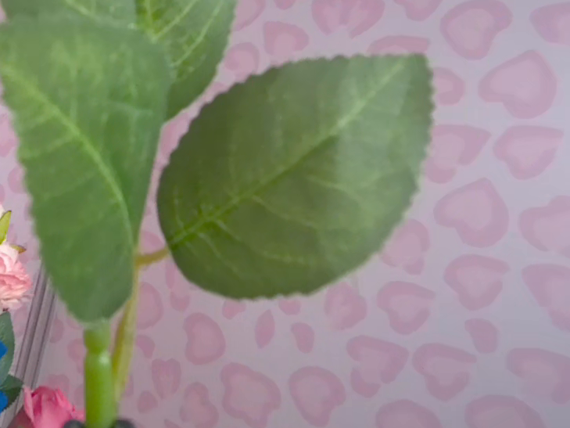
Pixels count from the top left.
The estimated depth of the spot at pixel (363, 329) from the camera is 0.787 m.
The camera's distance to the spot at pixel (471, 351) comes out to 0.758 m.
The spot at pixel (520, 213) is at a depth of 0.748 m.
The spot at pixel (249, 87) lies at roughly 0.080 m from the camera.
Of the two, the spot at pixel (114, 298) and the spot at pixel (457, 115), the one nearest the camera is the spot at pixel (114, 298).
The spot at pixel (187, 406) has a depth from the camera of 0.846 m.
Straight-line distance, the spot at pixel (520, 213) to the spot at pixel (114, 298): 0.731 m.
